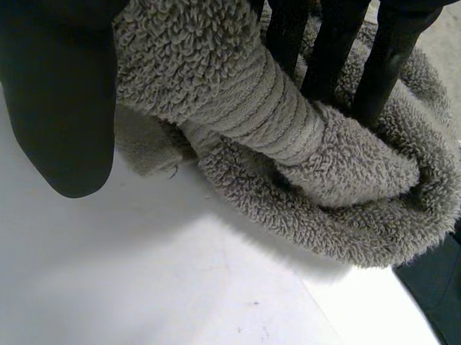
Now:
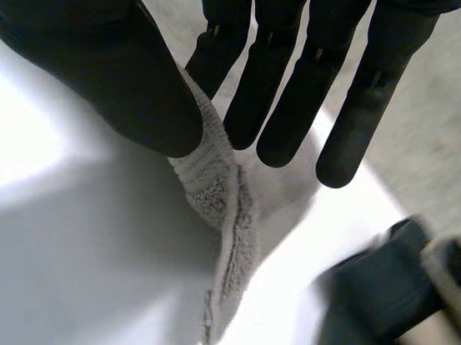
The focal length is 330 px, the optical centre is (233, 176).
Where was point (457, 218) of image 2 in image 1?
out of view
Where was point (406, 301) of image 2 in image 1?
out of view
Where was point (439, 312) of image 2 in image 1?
out of view
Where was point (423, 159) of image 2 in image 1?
out of view
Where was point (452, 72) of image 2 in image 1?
out of view
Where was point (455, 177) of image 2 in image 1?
out of view
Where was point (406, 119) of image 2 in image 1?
out of view
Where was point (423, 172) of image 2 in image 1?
out of view
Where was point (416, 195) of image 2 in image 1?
out of view
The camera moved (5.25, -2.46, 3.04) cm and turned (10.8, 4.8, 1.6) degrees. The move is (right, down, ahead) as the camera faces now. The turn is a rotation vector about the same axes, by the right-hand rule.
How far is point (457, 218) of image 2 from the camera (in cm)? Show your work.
In image 1: out of view, so can't triangulate
Depth by eye ≈ 53.8 cm
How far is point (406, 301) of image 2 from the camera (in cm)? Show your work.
In image 1: out of view, so can't triangulate
Depth by eye ≈ 20.7 cm
